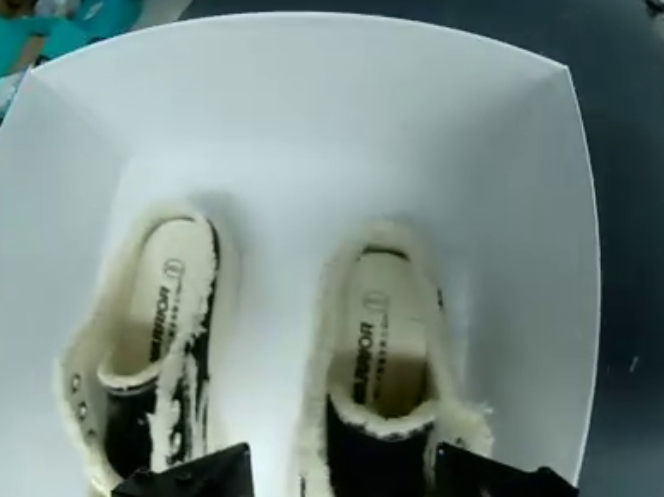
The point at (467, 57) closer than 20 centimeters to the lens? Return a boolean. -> True
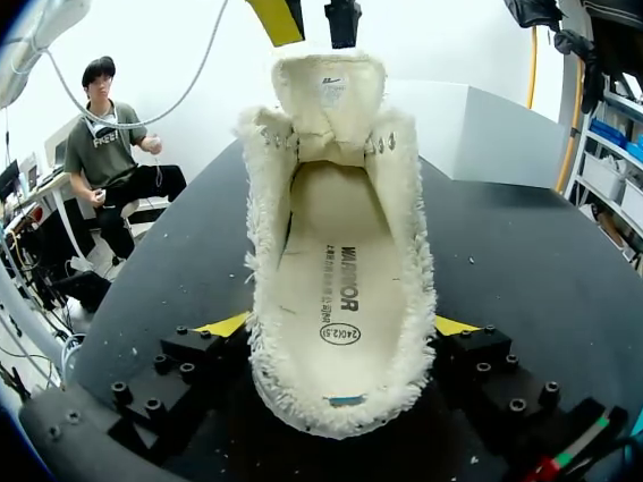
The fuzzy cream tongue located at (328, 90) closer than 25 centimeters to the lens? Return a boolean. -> True
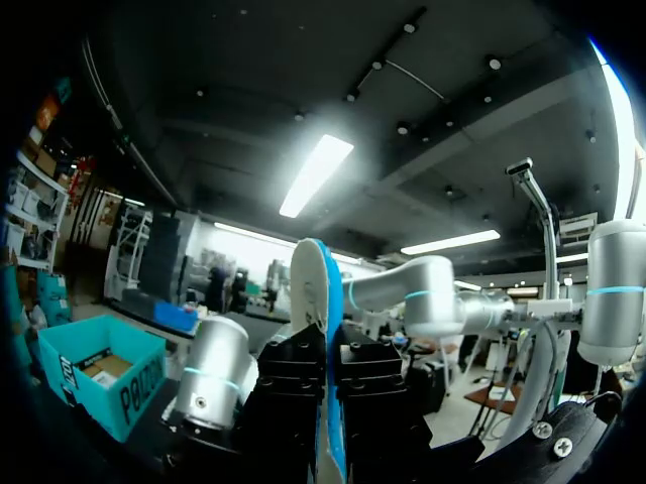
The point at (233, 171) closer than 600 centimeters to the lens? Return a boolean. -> True
